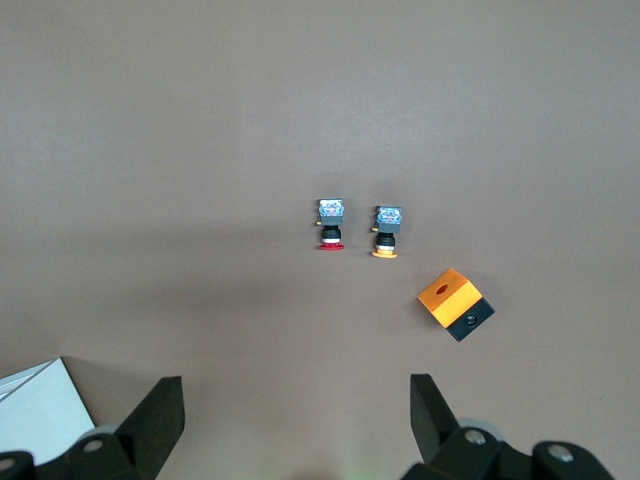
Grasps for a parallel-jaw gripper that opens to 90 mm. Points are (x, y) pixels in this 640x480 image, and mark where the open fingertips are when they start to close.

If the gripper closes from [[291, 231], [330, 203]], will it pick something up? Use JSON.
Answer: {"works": false, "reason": "finger_hits_object"}

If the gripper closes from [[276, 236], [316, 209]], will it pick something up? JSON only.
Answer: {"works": false, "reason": "finger_hits_object"}

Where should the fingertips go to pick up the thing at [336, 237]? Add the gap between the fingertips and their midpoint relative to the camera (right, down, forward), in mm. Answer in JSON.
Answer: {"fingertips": [[313, 224], [348, 223]], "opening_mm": 53, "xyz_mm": [13, -27, 593]}

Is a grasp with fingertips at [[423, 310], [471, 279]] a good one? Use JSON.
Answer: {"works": true}

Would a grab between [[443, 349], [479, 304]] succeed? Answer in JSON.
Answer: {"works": false, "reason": "finger_hits_object"}

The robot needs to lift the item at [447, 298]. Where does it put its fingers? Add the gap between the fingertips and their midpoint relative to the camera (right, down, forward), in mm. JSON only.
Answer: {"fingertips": [[433, 325], [478, 285]], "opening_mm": 90, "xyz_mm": [202, 97, 585]}

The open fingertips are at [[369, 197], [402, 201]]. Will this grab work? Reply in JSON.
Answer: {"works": false, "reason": "slips"}

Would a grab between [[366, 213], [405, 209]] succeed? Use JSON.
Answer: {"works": true}

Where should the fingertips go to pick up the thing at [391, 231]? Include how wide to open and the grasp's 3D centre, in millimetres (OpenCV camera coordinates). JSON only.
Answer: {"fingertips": [[365, 228], [401, 231]], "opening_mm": 56, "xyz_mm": [95, -18, 598]}

